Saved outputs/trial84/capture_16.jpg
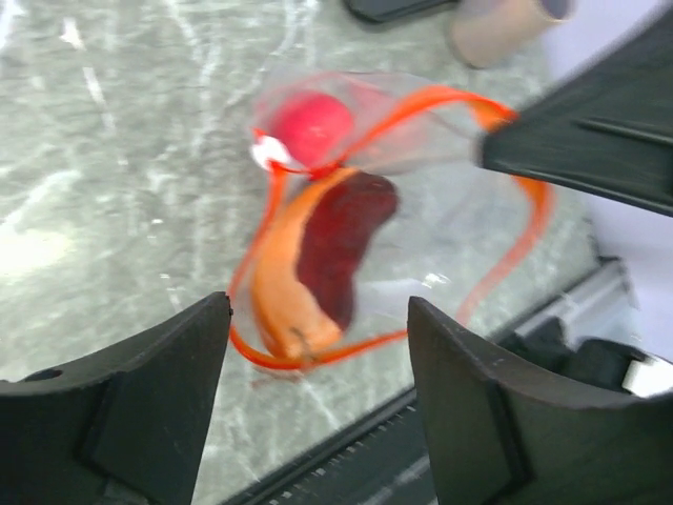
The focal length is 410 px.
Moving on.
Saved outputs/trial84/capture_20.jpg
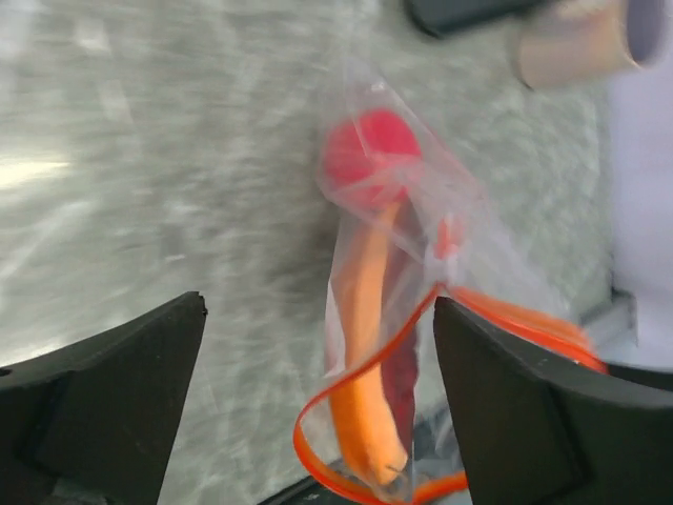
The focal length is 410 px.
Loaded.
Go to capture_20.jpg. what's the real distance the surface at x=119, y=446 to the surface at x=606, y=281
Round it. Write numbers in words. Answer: seventy-one centimetres
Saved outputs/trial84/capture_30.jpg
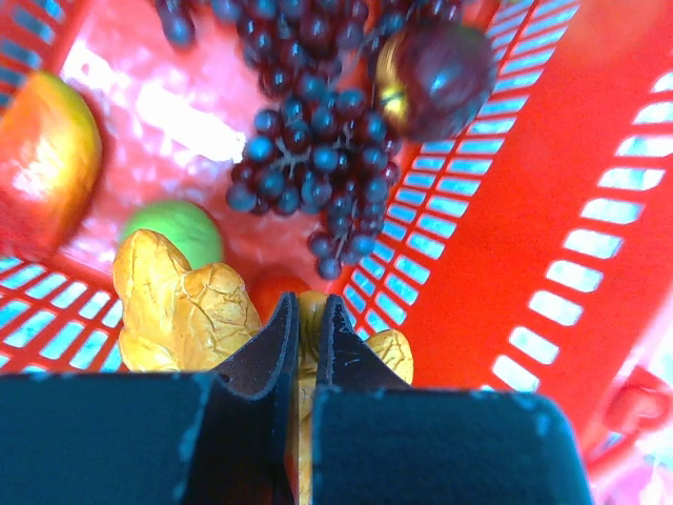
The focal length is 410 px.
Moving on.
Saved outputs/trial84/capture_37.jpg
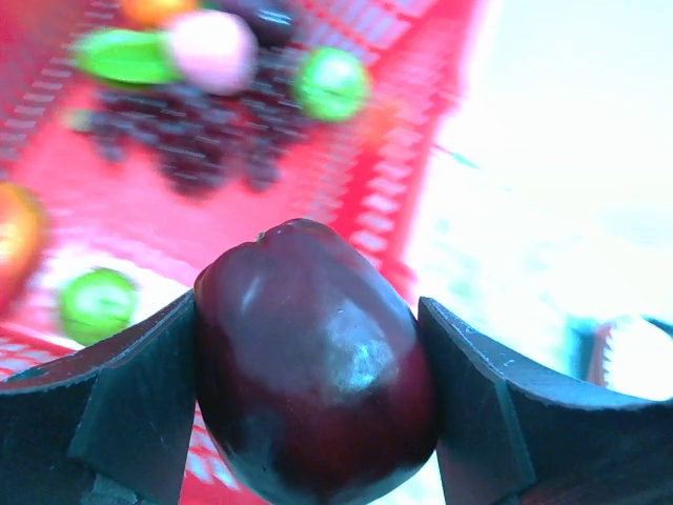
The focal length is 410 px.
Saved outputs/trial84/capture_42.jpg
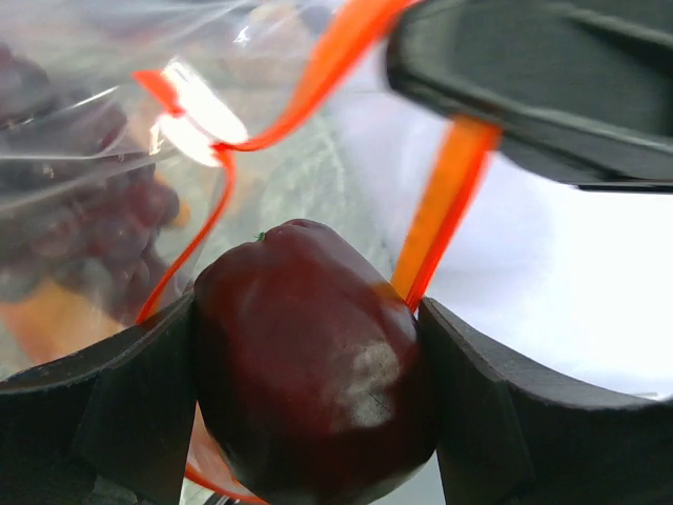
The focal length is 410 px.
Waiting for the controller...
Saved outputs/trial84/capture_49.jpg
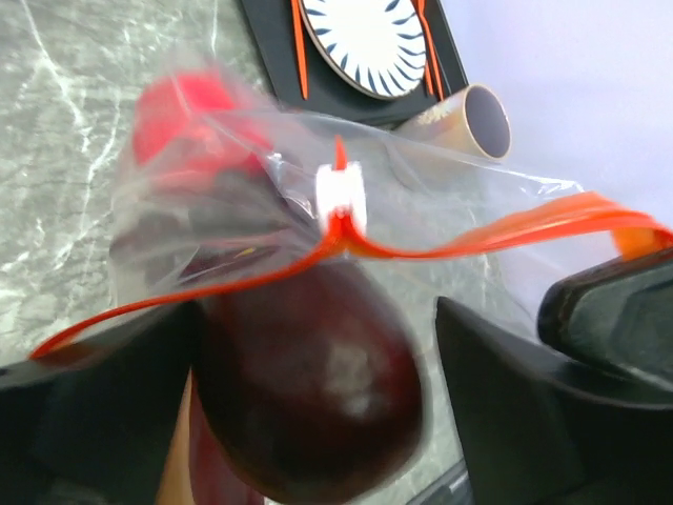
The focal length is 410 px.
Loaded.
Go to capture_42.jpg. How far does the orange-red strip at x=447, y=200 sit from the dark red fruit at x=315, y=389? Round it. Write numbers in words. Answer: six centimetres
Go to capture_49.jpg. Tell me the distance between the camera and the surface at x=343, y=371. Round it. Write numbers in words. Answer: twelve centimetres
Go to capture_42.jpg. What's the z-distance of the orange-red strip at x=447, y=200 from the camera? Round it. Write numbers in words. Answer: ten centimetres
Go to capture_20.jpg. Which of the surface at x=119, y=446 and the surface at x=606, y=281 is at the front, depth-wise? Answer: the surface at x=119, y=446
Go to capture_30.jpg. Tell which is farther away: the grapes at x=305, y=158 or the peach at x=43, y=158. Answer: the grapes
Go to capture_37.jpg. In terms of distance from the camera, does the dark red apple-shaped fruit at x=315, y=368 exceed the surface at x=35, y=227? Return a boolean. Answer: false
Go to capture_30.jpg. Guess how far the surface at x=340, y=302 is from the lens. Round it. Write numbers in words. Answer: thirteen centimetres
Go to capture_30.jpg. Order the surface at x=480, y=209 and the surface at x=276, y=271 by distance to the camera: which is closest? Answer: the surface at x=480, y=209
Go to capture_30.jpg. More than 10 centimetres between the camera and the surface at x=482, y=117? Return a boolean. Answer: true
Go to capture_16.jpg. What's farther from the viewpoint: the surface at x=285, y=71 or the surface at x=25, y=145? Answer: the surface at x=285, y=71
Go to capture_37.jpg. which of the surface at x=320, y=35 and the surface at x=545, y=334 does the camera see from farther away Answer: the surface at x=545, y=334
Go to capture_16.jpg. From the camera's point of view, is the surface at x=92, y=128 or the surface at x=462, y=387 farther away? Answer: the surface at x=92, y=128
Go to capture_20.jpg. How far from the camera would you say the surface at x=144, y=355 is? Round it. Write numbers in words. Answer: ten centimetres
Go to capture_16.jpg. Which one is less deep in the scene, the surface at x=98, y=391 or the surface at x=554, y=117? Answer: the surface at x=98, y=391
